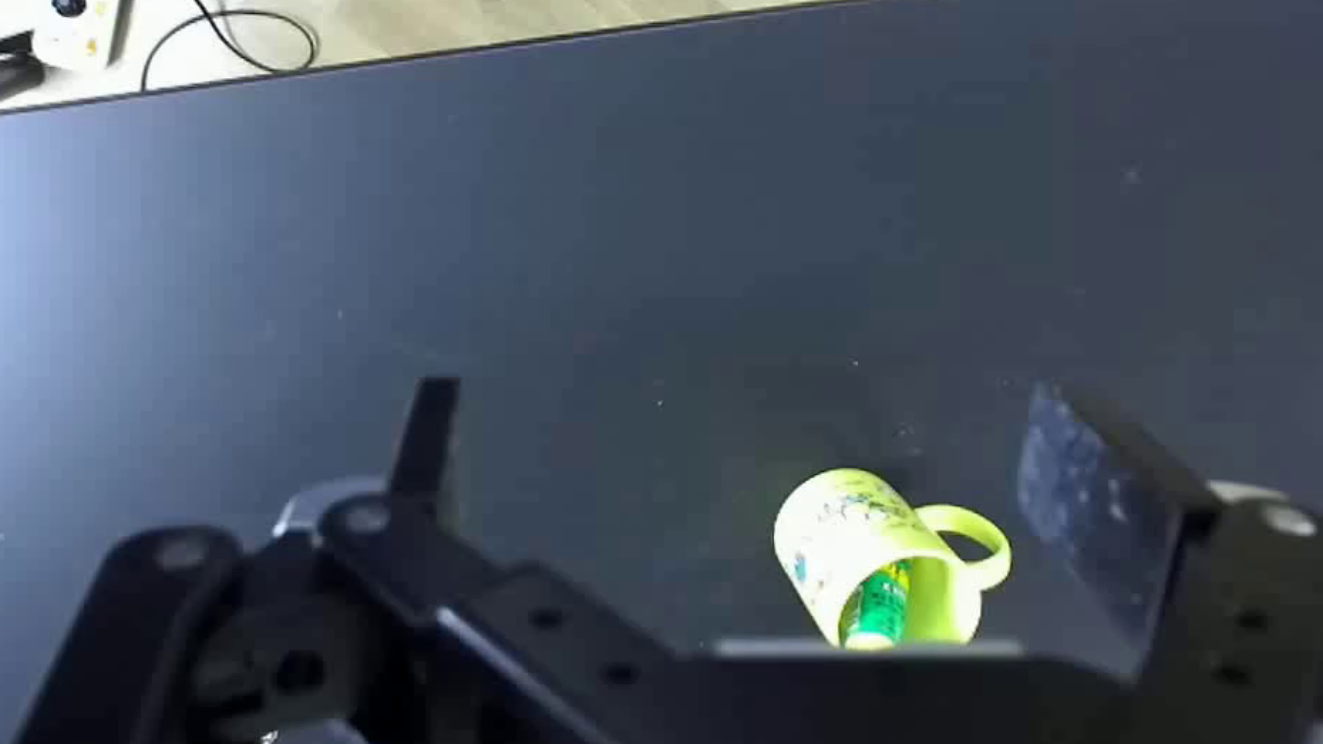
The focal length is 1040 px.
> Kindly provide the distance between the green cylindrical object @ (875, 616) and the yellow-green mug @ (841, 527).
0.05 m
